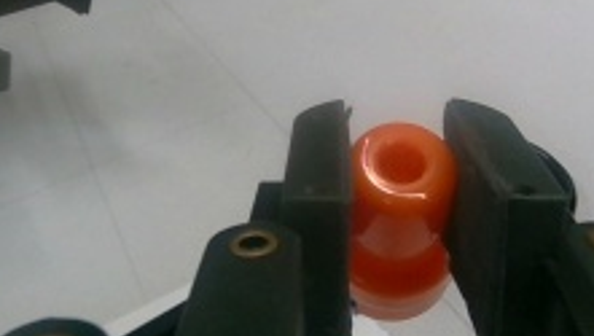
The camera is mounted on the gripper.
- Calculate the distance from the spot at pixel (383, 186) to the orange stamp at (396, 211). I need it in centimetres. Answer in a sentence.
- In the real scene, the spot at pixel (383, 186) and the orange stamp at (396, 211) are separated by 0.4 centimeters, point to point.
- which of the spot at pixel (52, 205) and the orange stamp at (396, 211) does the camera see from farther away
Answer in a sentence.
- Between the spot at pixel (52, 205) and the orange stamp at (396, 211), the object deeper in the scene is the spot at pixel (52, 205).
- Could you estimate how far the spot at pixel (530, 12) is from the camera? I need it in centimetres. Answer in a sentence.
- The spot at pixel (530, 12) is at a depth of 35.3 centimeters.
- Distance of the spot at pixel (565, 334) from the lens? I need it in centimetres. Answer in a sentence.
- The spot at pixel (565, 334) sits 7.0 centimeters from the camera.
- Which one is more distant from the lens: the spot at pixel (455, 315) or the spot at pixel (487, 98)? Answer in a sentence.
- In this photo, of the spot at pixel (455, 315) and the spot at pixel (487, 98), the more distant one is the spot at pixel (487, 98).
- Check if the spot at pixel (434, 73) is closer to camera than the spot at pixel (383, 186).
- No
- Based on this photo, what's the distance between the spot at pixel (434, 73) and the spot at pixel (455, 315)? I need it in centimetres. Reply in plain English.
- Straight-line distance, the spot at pixel (434, 73) to the spot at pixel (455, 315): 15.7 centimeters.
